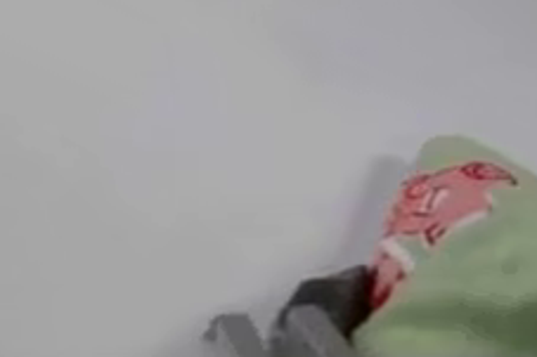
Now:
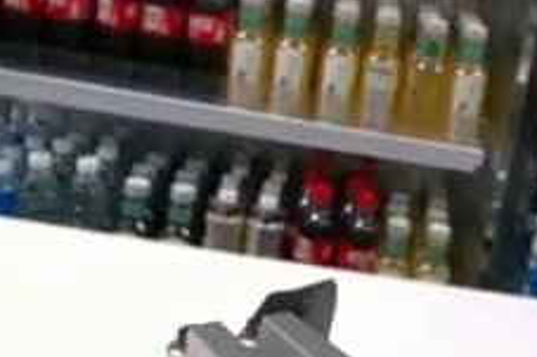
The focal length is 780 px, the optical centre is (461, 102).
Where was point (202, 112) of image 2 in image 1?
out of view
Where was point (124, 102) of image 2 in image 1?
out of view
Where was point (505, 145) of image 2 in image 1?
out of view
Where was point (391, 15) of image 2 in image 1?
out of view
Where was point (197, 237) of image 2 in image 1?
out of view
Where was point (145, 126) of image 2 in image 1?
out of view
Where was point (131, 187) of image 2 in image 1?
out of view
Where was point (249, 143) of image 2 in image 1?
out of view
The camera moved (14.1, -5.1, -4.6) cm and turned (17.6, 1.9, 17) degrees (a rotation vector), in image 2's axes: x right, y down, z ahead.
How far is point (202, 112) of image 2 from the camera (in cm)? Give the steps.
Match in image 1: out of view, so can't triangulate
Estimated depth ≈ 123.4 cm
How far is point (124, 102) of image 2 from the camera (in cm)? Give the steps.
Match in image 1: out of view, so can't triangulate
Estimated depth ≈ 121.9 cm
